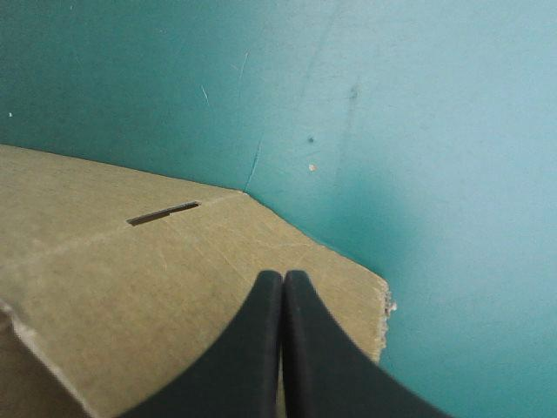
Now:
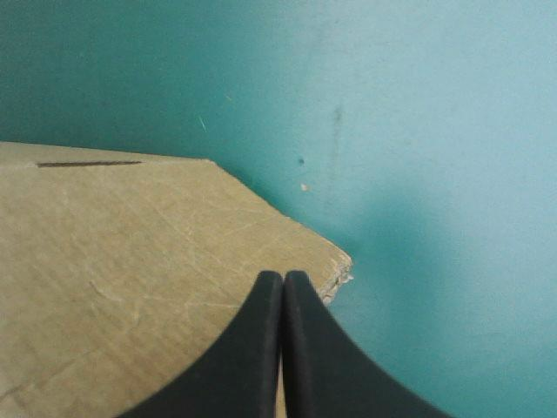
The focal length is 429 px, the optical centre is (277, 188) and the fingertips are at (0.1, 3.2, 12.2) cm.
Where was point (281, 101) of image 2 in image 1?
[294, 75]
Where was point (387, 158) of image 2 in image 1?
[403, 142]
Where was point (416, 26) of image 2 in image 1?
[444, 3]
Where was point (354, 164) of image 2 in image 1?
[367, 146]
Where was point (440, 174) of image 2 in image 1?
[458, 162]
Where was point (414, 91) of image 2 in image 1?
[438, 72]
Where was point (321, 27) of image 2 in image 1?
out of view
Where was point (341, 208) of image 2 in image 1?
[349, 192]
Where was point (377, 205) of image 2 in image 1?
[387, 191]
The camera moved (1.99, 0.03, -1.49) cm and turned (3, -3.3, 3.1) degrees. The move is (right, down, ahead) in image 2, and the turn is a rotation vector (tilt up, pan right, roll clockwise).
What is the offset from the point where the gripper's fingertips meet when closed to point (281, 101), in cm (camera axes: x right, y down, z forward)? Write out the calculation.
In image 1: (294, 75)
Lens distortion: small
Without the rotation = (294, 75) rotated by (-3, 3.3, -3.1) degrees = (313, 97)
Parallax in x = 313 - 281 = 32 px
Pixels from centre = 313 - 277 = 36 px
Depth = (focal length * move right - pixels from centre * move ahead) / parallax = (429 * 1.99 - 36 * (-1.49)) / 32 = (853.71 - (-53.64)) / 32 = 907.35 / 32 = 28.4 cm
Right of the camera = (x - centre x) * depth / focal length = (281 - 277) * 28.4 / 429 = 0.3 cm
Down from the camera = (y - centre y) * depth / focal length = (101 - 188) * 28.4 / 429 = -5.8 cm
Offset = (right, down, depth) - fingertips = (0.3, -5.8, 28.4) - (0.1, 3.2, 12.2) = (0.2, -9.0, 16.2) cm
Between the fingers? no
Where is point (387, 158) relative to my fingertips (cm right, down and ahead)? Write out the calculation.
In image 1: (403, 142)
Lens distortion: small
Without the rotation = (403, 142) rotated by (-3, 3.3, -3.1) degrees = (428, 156)
Parallax in x = 428 - 387 = 41 px
Pixels from centre = 428 - 277 = 151 px
Depth = (focal length * move right - pixels from centre * move ahead) / parallax = (429 * 1.99 - 151 * (-1.49)) / 41 = (853.71 - (-224.99)) / 41 = 1078.7 / 41 = 26.3 cm
Right of the camera = (x - centre x) * depth / focal length = (387 - 277) * 26.3 / 429 = 6.7 cm
Down from the camera = (y - centre y) * depth / focal length = (158 - 188) * 26.3 / 429 = -1.8 cm
Offset = (right, down, depth) - fingertips = (6.7, -1.8, 26.3) - (0.1, 3.2, 12.2) = (6.6, -5.0, 14.1) cm
Between the fingers? no
